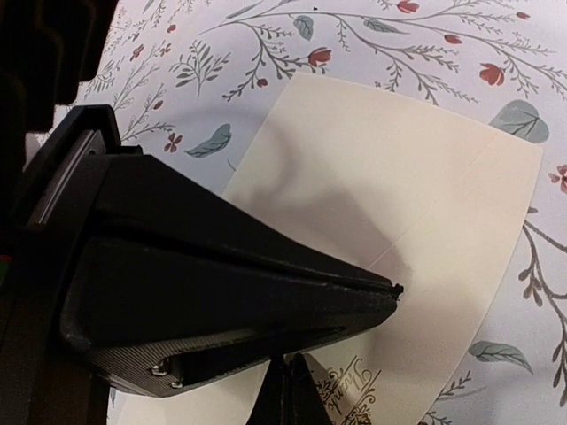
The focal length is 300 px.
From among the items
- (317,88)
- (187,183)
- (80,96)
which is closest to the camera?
(187,183)

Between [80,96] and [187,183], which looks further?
[80,96]

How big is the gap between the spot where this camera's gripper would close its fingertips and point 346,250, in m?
0.044

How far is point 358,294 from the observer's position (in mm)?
72

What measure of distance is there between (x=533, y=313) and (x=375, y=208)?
0.066 meters

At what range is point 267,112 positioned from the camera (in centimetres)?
13.1

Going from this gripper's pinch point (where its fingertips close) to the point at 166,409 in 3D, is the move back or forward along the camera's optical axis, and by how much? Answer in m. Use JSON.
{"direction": "forward", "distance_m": 0.019}

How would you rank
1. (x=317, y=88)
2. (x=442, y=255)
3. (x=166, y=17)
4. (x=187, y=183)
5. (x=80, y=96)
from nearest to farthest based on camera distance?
(x=187, y=183)
(x=442, y=255)
(x=317, y=88)
(x=166, y=17)
(x=80, y=96)

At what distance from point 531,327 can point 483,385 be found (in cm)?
2.4

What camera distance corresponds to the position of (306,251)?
72 millimetres

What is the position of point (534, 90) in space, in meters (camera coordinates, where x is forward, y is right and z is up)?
(0.084, 0.098, 0.047)

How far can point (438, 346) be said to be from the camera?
0.080 m

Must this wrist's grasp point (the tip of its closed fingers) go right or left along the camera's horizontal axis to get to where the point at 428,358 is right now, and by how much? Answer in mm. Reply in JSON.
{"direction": "right", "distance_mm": 44}

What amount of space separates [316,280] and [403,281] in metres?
0.038

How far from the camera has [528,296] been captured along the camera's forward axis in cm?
7.2

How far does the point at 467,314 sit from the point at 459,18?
127mm

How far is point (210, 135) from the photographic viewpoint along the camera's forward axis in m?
0.142

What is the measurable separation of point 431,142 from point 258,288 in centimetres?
8.0

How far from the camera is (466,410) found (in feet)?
0.229

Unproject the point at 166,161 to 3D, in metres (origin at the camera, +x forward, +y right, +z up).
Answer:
(0.151, -0.063, 0.026)

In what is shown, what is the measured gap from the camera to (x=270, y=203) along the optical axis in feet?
0.388

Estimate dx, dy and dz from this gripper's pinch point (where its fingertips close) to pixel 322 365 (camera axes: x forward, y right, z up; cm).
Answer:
(0.0, 1.1, 0.0)

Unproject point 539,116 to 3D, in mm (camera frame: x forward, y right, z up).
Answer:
(82, 96, 36)

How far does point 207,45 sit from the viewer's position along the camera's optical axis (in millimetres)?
168

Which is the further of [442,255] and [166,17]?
[166,17]

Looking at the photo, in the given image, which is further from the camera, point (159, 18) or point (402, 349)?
point (159, 18)
